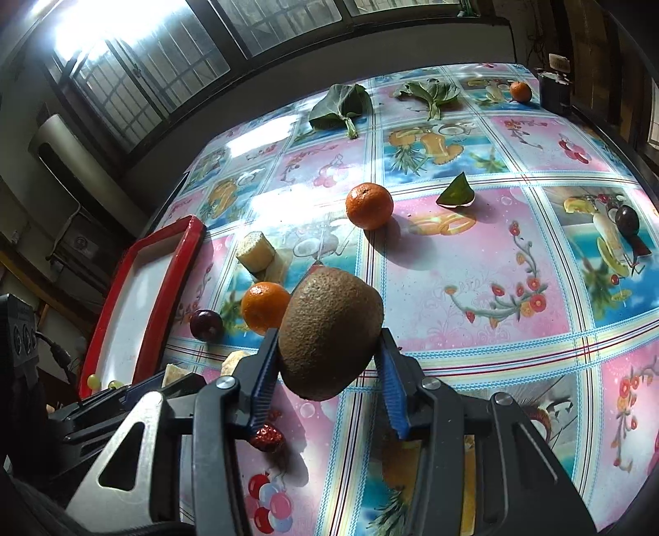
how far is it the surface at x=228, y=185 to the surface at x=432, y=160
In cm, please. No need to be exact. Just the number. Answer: 29
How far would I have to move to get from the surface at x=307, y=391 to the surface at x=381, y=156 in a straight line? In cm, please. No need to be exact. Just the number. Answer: 23
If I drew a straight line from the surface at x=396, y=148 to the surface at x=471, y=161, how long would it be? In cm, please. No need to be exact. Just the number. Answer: 8
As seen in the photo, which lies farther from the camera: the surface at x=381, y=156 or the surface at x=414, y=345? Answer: surface at x=381, y=156
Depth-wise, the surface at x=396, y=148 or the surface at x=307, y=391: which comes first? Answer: surface at x=307, y=391
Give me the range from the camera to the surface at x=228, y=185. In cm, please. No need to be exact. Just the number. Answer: 36
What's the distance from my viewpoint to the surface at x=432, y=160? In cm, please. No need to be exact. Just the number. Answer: 21
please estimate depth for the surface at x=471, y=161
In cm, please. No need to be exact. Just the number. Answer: 19
